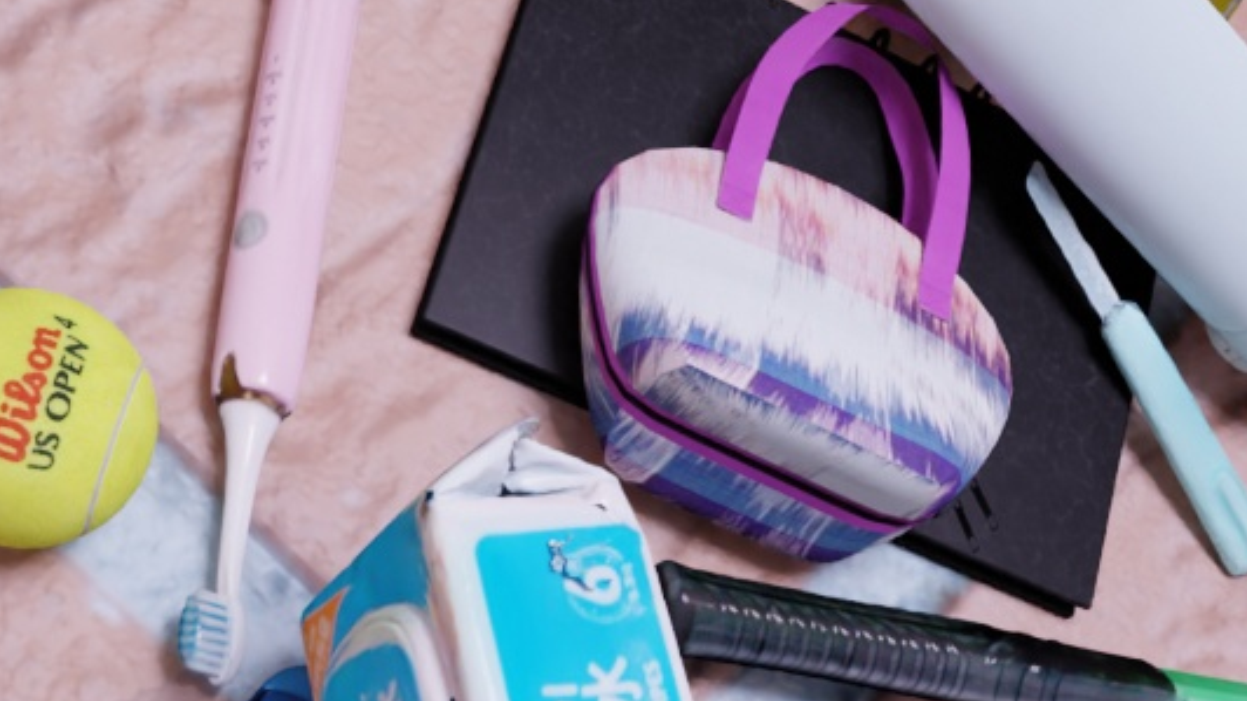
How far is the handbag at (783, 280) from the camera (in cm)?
64.0
